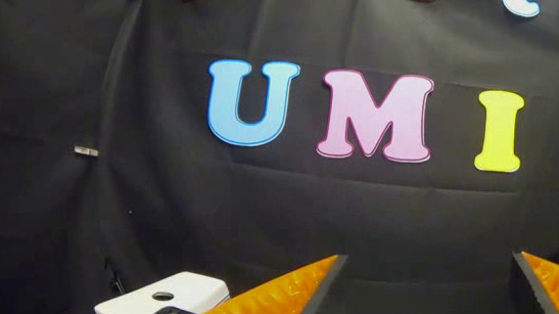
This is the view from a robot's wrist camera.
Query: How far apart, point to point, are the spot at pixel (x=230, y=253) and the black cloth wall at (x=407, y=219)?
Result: 678 millimetres
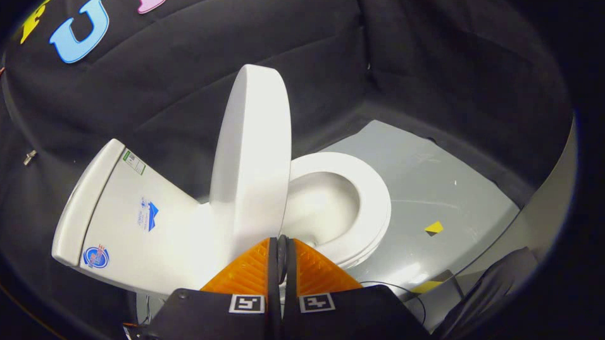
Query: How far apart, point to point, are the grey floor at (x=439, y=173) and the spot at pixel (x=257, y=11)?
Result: 1285 millimetres
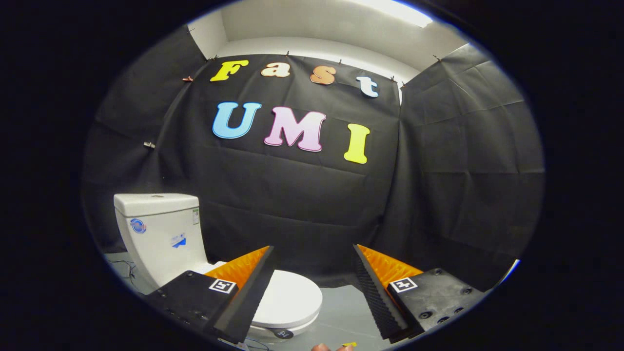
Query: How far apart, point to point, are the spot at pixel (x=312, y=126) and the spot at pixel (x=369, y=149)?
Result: 448 millimetres
